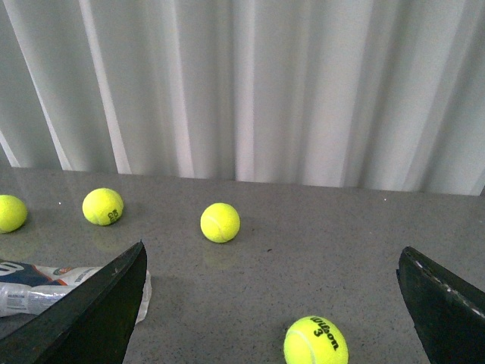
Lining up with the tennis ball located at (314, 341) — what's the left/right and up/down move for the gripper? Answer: 0.064 meters to the right and 0.221 meters down
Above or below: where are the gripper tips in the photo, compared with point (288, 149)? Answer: below
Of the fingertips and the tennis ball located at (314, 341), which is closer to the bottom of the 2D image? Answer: the tennis ball located at (314, 341)
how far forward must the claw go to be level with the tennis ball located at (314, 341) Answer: 0.110 meters
